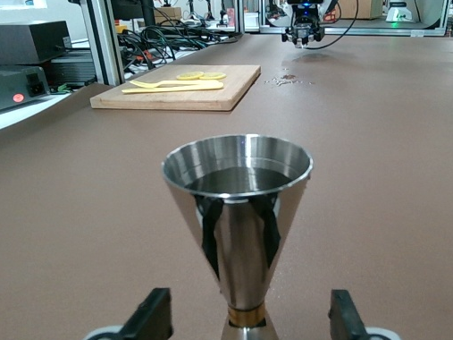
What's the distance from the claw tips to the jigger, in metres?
0.067 m

